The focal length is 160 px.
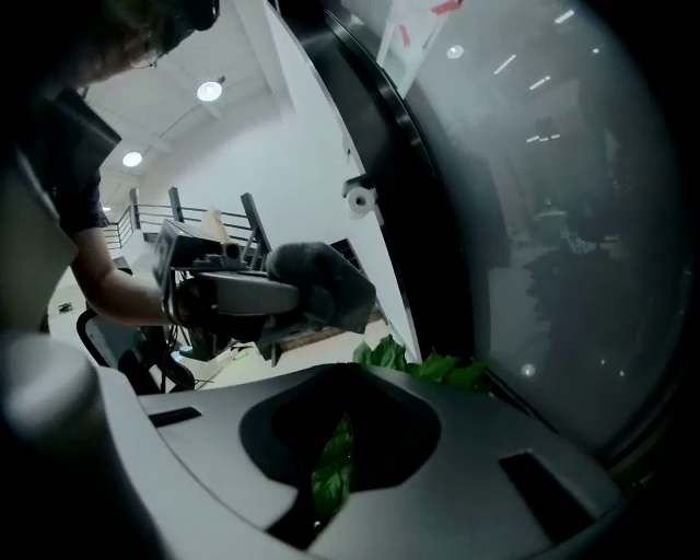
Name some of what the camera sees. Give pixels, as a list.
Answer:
- green leaf [331, 465]
- cloth [323, 288]

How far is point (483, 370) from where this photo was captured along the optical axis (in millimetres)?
349
